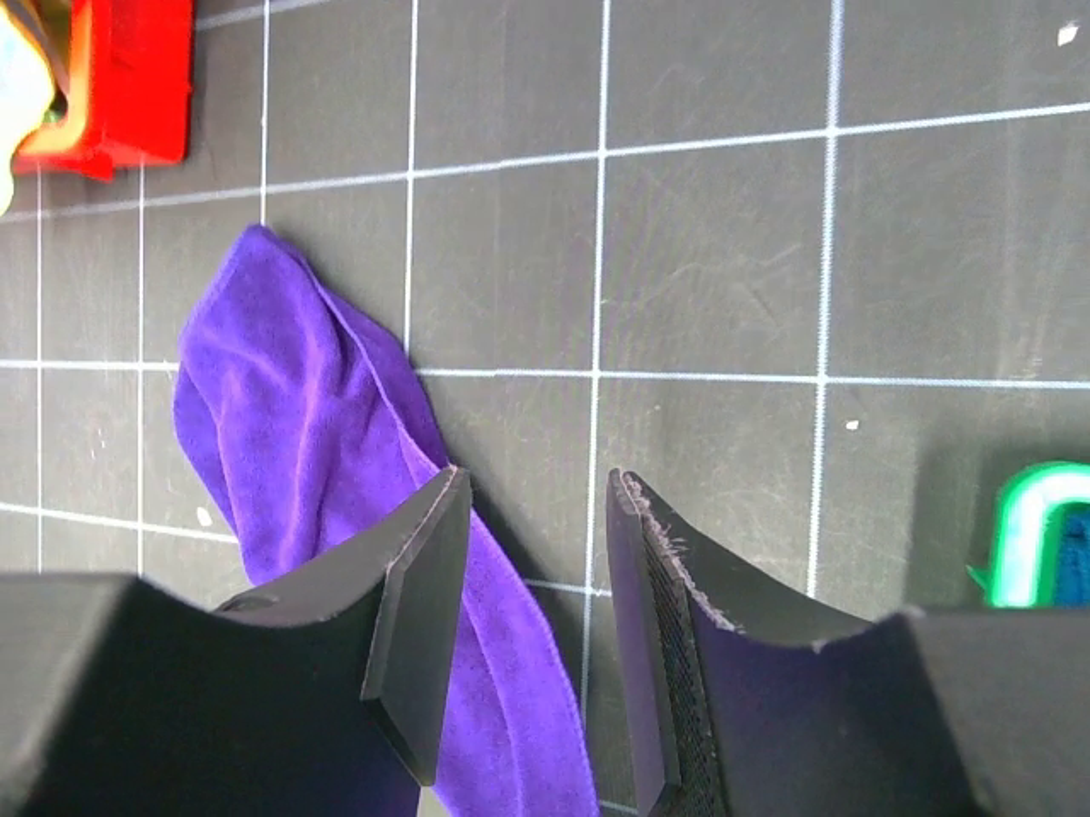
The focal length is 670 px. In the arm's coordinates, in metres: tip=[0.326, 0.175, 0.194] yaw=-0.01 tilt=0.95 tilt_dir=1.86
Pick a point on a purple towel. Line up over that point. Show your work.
Purple towel: at (304, 421)
Spot straight below the gripper: (685, 452)
Offset right in the picture ≈ -0.217 m
Offset up in the picture ≈ 0.012 m
Picture right, in the arm's axes = (cos(yaw), sin(yaw)) = (cos(-0.01), sin(-0.01)) = (1.000, -0.010)
Picture up, in the arm's axes = (-sin(yaw), cos(yaw)) = (0.010, 1.000)
Move = offset right × picture right + offset up × picture up = -0.217 × (1.000, -0.010) + 0.012 × (0.010, 1.000) = (-0.217, 0.014) m
New position = tip + move = (0.326, 0.175) + (-0.217, 0.014) = (0.109, 0.189) m
Length of the move = √((-0.217)² + 0.014²) = 0.217 m
Lined up before moving (within 0.02 m)? 0.217 ≥ 0.02, so no
